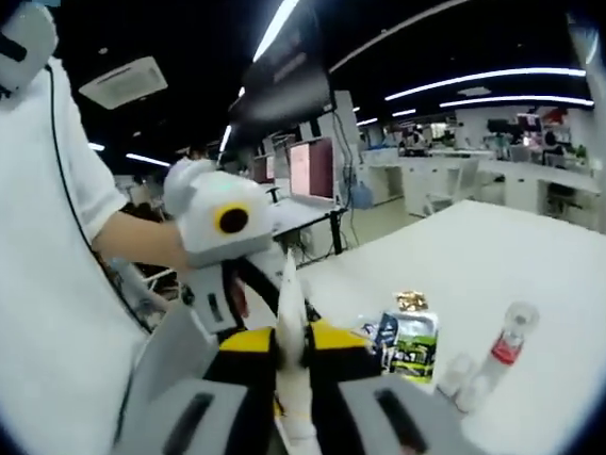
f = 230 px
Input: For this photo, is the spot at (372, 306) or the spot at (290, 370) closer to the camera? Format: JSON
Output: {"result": "spot at (290, 370)"}
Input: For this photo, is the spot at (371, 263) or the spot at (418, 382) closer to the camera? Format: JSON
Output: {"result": "spot at (418, 382)"}
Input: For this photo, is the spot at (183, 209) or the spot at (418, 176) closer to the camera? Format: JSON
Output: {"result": "spot at (183, 209)"}
